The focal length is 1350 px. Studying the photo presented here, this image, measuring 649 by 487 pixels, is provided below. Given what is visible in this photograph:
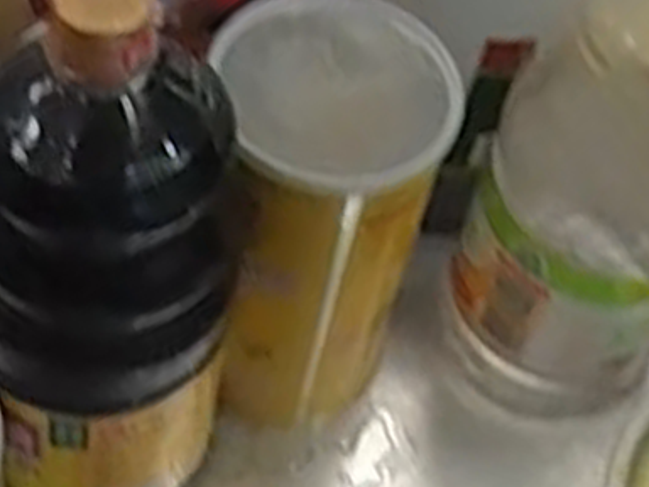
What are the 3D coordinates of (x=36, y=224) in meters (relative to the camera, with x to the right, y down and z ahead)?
(-0.098, -0.007, 0.457)

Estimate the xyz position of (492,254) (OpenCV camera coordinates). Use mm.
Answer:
(79, 5, 642)

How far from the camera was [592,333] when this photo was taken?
630mm

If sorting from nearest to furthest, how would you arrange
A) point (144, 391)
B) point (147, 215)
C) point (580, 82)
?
point (147, 215)
point (144, 391)
point (580, 82)

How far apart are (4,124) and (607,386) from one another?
0.36m

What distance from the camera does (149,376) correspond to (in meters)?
0.52

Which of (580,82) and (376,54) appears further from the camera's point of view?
(580,82)

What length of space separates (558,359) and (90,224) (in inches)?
11.27

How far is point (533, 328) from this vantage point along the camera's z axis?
63.6cm

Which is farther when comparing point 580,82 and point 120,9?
point 580,82

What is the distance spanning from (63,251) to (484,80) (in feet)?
0.84

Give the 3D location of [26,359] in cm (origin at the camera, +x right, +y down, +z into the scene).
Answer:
(-11.3, 4.4, 51.0)

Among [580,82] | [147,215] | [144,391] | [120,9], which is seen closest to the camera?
[120,9]

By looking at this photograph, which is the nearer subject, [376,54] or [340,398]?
[376,54]

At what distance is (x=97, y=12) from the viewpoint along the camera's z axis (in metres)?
0.41

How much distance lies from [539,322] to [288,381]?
0.12m

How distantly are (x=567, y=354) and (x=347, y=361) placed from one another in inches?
4.07

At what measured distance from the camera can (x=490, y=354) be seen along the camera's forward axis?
0.68 metres

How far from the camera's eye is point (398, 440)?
2.227ft

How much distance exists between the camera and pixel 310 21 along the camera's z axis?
1.801ft

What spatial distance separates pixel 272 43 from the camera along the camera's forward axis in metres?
0.54

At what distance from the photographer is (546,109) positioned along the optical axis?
0.64m

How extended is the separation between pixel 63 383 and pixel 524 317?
0.750 feet
